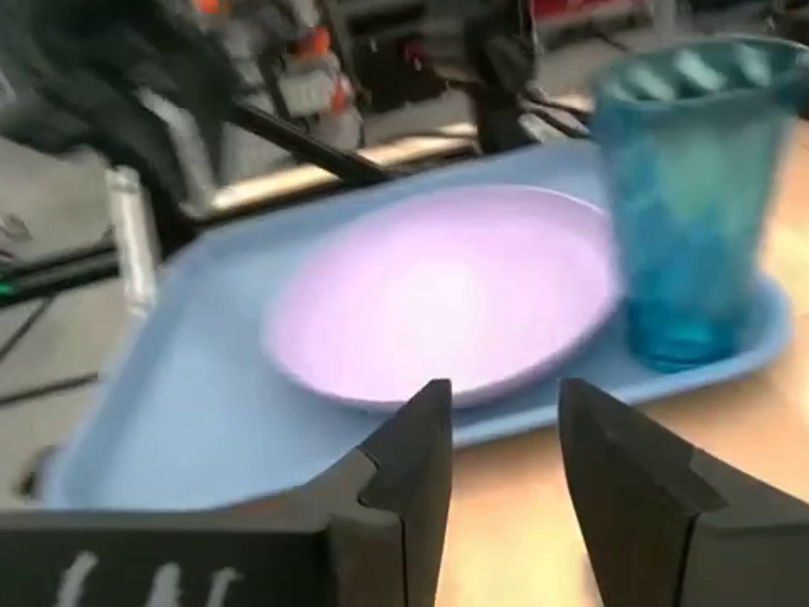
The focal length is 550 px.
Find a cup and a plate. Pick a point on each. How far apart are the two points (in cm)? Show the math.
Cup: at (696, 100), depth ≈ 20.0 cm
Plate: at (457, 289), depth ≈ 40.3 cm
Difference in the image plane ≈ 10.7 cm
Depth difference = 40.3 − 20.0 = 20.3 cm
Total distance = √(difference in the image plane² + depth difference²) = √(10.7² + 20.3²) = 22.9 cm
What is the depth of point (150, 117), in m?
0.311
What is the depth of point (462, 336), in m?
0.360
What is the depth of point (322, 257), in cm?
43.4
